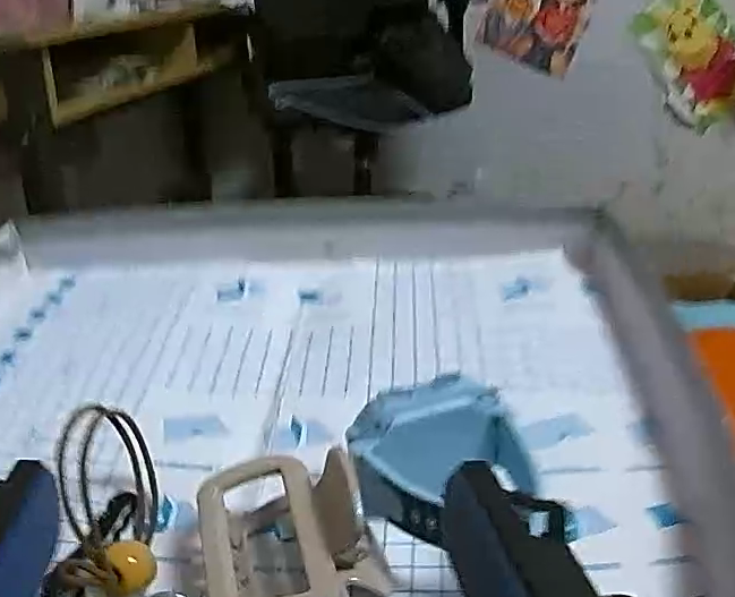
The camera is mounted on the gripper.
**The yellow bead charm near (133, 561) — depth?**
Roughly 18.8 cm

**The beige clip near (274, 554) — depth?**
Roughly 18.6 cm

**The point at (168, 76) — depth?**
Roughly 133.0 cm

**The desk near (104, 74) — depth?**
Roughly 113.7 cm

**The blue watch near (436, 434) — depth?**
Roughly 21.1 cm

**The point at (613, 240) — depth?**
Roughly 33.5 cm

